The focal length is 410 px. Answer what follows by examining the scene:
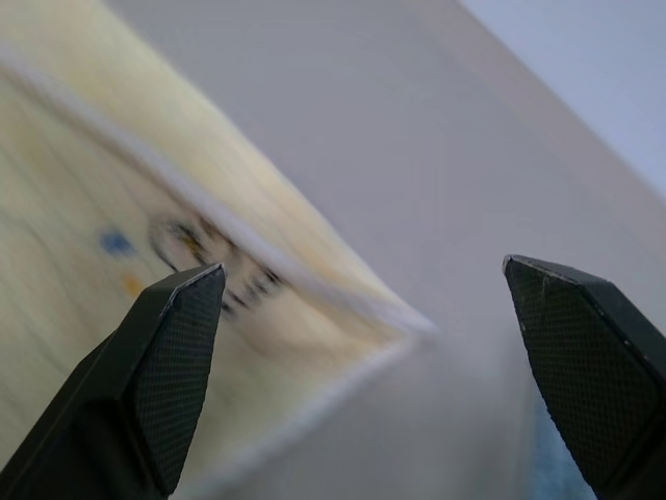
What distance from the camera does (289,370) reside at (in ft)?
0.463

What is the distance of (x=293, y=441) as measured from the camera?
12.4cm

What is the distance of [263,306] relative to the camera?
15.2 cm

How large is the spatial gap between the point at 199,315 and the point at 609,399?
7.6cm

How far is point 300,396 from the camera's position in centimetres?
13.6

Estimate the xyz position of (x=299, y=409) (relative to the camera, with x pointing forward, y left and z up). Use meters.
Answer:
(0.133, 0.009, -0.052)

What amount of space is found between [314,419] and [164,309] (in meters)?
0.080

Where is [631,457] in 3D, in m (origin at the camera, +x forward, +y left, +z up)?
(0.062, -0.046, -0.032)

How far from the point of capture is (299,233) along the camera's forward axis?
17.8 centimetres

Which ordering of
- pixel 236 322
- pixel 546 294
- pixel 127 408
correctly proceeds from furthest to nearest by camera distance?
pixel 236 322 > pixel 546 294 > pixel 127 408

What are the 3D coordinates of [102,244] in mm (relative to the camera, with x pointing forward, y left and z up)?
(139, 76, 2)

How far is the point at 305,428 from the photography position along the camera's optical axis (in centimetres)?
12.9

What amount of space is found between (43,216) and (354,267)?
4.60 inches

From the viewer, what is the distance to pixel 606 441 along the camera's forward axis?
6.7 cm

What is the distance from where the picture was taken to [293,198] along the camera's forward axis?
189 millimetres

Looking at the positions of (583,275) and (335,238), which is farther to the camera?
(335,238)

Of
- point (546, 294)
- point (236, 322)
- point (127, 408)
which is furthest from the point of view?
point (236, 322)

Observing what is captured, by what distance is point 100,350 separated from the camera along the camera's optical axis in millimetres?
65

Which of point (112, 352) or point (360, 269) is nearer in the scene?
point (112, 352)

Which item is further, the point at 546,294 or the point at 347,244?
the point at 347,244

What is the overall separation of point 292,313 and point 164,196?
0.067 meters
